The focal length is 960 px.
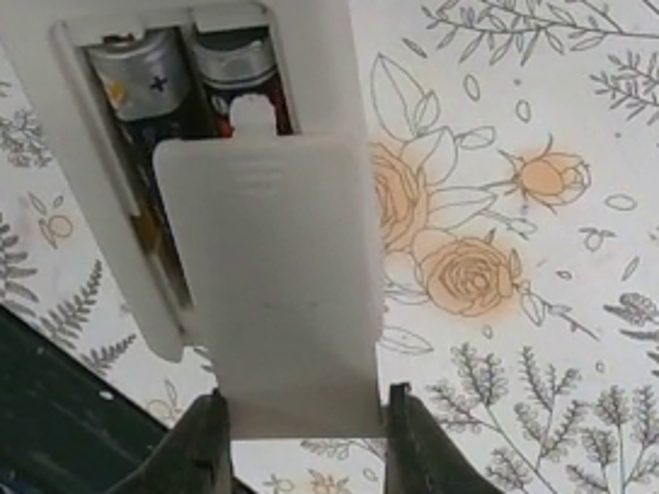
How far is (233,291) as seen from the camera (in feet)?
0.409

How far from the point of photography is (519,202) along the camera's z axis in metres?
0.273

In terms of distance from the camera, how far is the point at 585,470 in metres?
0.317

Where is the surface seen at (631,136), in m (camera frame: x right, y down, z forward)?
(0.082, -0.030, 0.260)

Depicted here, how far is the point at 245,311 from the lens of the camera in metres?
0.128

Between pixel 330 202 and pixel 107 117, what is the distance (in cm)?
2.7

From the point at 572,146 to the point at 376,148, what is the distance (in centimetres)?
5.4

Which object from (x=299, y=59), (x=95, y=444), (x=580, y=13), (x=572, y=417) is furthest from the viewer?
(x=95, y=444)

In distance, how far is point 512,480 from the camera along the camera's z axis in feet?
1.055

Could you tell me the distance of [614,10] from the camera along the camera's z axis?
0.245 metres

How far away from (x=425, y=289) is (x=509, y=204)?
37mm

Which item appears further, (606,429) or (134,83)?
(606,429)

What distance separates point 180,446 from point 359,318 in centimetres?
2.9

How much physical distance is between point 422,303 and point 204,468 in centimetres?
18.8

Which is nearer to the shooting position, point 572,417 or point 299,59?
point 299,59

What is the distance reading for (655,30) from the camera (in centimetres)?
24.6

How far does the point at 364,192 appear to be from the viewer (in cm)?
11.3

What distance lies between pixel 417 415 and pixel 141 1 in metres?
0.067

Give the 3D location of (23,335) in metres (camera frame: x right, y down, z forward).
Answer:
(-0.102, 0.030, 0.314)

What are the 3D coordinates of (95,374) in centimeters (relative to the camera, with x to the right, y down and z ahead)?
(-7.9, 4.3, 31.9)

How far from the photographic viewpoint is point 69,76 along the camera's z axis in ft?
0.338

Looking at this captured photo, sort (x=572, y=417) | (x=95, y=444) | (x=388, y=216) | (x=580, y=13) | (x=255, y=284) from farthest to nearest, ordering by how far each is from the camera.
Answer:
(x=95, y=444) → (x=572, y=417) → (x=388, y=216) → (x=580, y=13) → (x=255, y=284)

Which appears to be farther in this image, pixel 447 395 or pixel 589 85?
pixel 447 395
